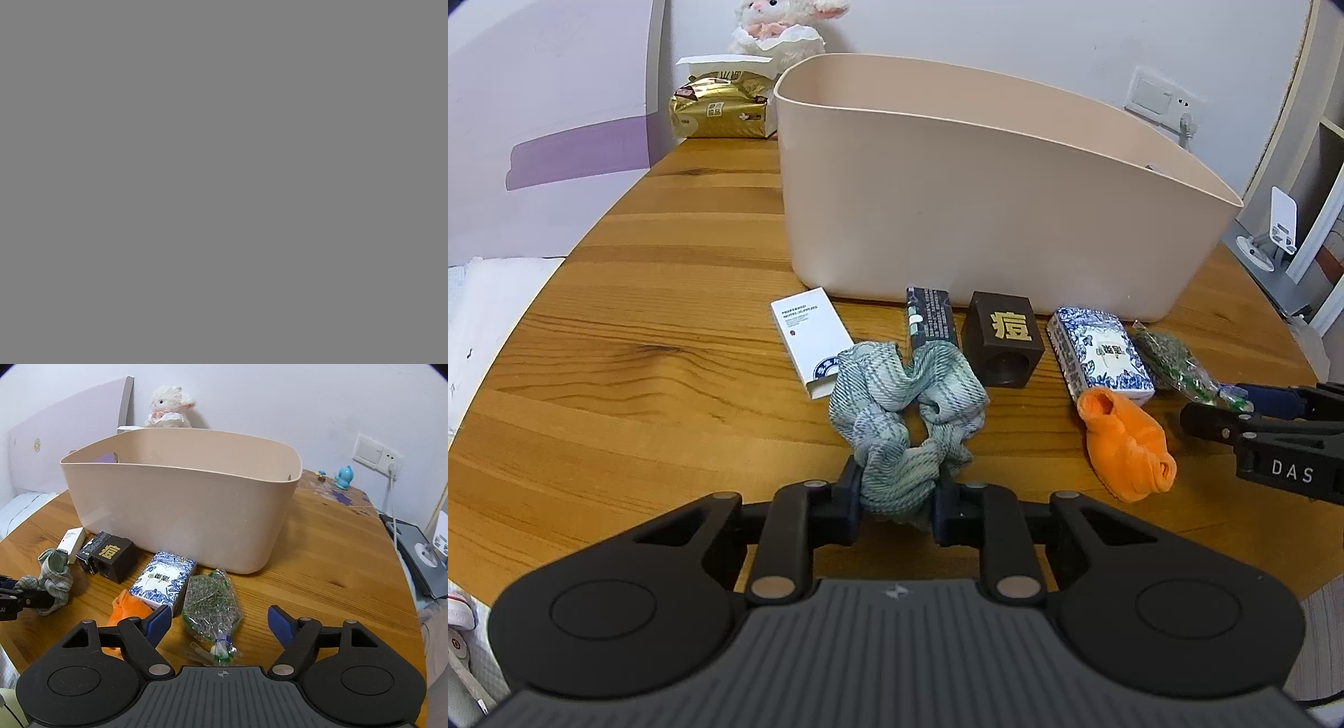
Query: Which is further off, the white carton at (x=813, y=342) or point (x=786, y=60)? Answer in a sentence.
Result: Comparing the white carton at (x=813, y=342) with point (x=786, y=60), the object at greater depth is point (x=786, y=60).
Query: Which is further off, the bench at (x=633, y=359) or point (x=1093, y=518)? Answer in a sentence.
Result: Comparing the bench at (x=633, y=359) with point (x=1093, y=518), the object at greater depth is the bench at (x=633, y=359).
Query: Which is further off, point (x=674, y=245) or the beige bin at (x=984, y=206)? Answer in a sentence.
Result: Comparing point (x=674, y=245) with the beige bin at (x=984, y=206), the object at greater depth is point (x=674, y=245).
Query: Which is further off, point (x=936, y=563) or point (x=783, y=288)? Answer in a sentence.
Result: Comparing point (x=936, y=563) with point (x=783, y=288), the object at greater depth is point (x=783, y=288).
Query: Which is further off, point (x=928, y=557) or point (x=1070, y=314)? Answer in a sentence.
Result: Comparing point (x=928, y=557) with point (x=1070, y=314), the object at greater depth is point (x=1070, y=314).
